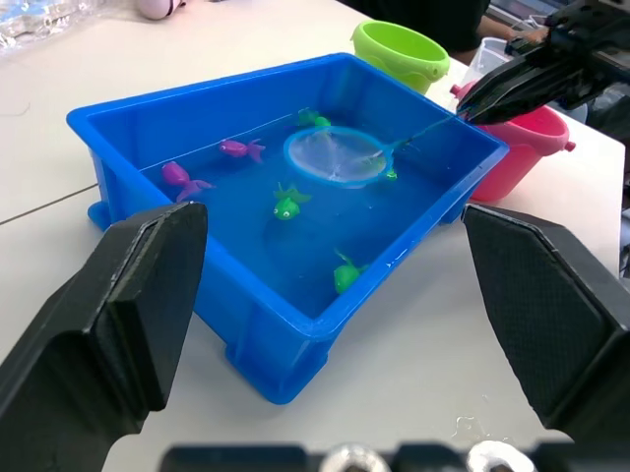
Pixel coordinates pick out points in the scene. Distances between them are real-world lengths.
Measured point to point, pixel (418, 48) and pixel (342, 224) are 30.7 cm apart.
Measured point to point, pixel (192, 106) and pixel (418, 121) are 21.2 cm apart.
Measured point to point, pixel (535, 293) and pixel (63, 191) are 29.8 cm apart.
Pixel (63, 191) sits 27.0 cm from the camera.
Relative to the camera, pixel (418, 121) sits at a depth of 37.1 cm.
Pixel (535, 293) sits 7.1 cm from the camera.
